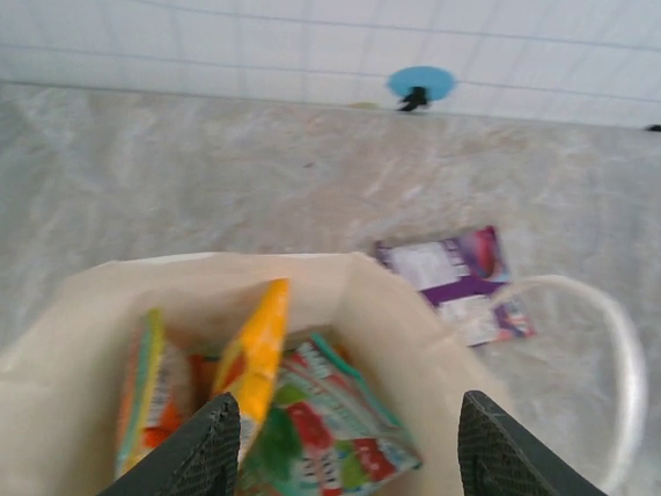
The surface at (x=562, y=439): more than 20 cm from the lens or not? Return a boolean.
True
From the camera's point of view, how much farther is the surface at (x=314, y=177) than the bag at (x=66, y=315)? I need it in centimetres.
34.2
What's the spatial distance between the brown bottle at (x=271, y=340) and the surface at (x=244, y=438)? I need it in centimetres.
No brown bottle visible.
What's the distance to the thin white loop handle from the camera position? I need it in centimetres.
48.3
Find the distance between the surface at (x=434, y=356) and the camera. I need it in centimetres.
26.3
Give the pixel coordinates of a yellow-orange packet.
(x=257, y=349)
